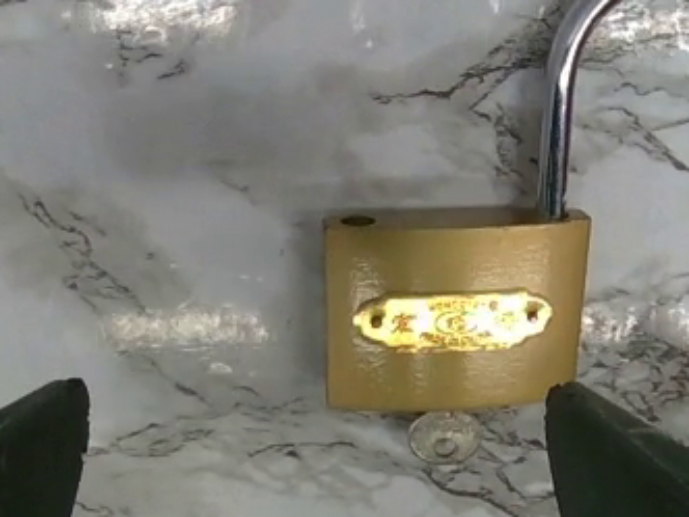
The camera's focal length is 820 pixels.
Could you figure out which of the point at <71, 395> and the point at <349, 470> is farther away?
the point at <349, 470>

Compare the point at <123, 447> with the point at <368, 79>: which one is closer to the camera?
the point at <368, 79>

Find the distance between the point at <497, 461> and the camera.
23.7 centimetres

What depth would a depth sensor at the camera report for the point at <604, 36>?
19.8 centimetres

